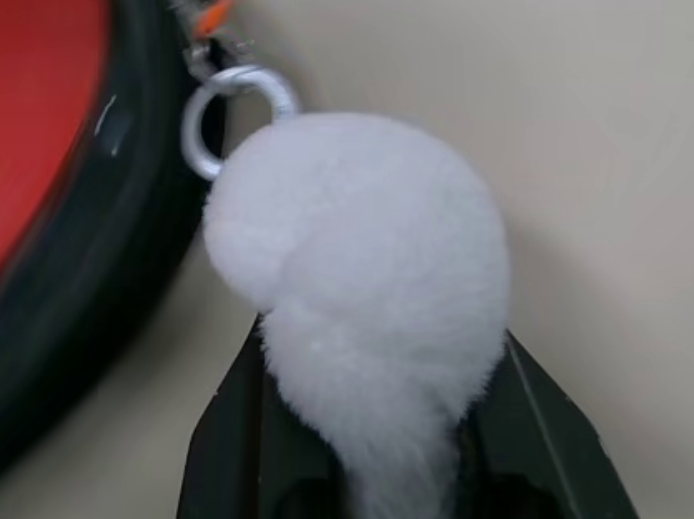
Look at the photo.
What's the depth to the white charm @ (363,280)? Tell me briefly.

It's roughly 6.5 cm from the lens.

Find the depth of the point at (443,183). Tell me briefly.

Estimated at 7.2 cm.

Distance of the point at (275,245) from camera < 3 cm? Return a boolean.

false

Is the point at (500,248) less than 9 cm out from the lens? Return a boolean.

true

Distance of the point at (203,463) from the lens? Tell me briefly.

About 6.2 cm from the camera.

The point at (268,295) — depth? Tell me briefly.

7.2 cm, roughly.

What is the true 3D distance from the point at (270,415) to the point at (500,248)? Tell me briefly.

That's roughly 3.1 cm.

What distance is the point at (466,238) from the camera at? Tell me briefly.

I'd say 6.9 cm.

